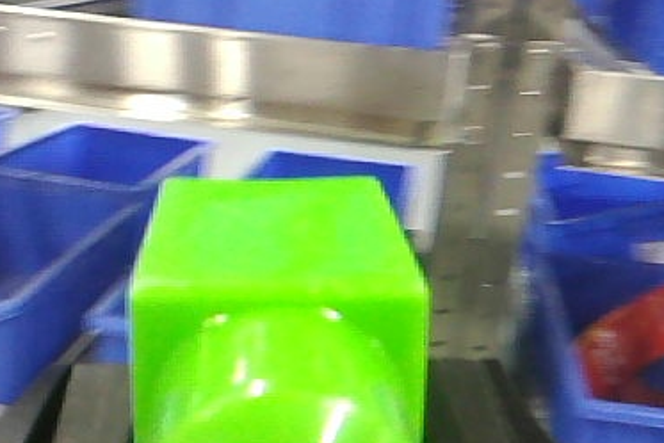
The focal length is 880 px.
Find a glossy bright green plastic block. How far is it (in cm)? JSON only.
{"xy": [282, 298], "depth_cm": 9.4}
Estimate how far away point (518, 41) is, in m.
0.85
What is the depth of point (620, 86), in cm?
84.2
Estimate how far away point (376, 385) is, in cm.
9.0
